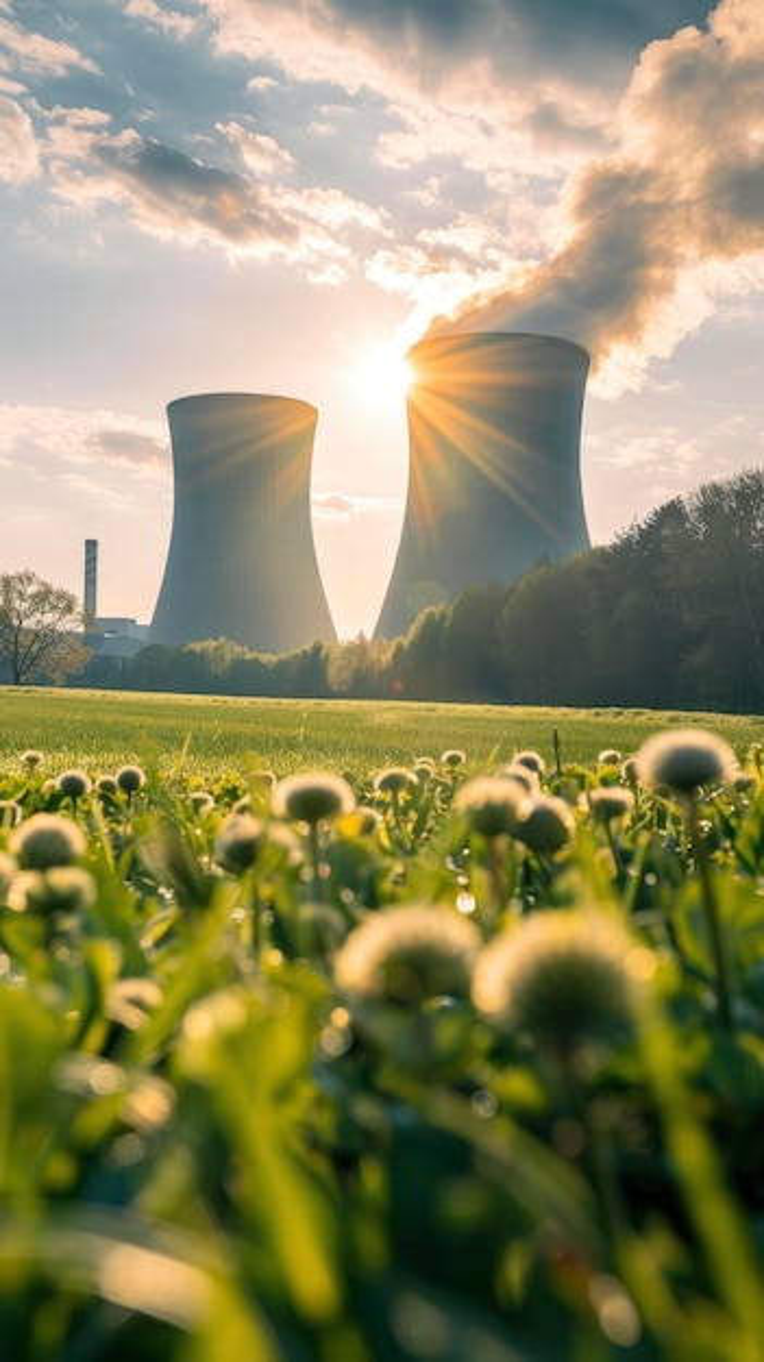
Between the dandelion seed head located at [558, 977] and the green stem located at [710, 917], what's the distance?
About 15.4 cm.
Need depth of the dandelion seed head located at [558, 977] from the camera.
About 39.2 cm.
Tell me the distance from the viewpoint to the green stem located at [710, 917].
About 53.2 cm.
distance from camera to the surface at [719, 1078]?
About 49.9 cm.
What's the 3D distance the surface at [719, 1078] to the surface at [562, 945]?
About 13.4 cm.
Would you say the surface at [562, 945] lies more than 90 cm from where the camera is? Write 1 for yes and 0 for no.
0
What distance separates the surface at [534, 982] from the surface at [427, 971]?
About 4.2 cm.
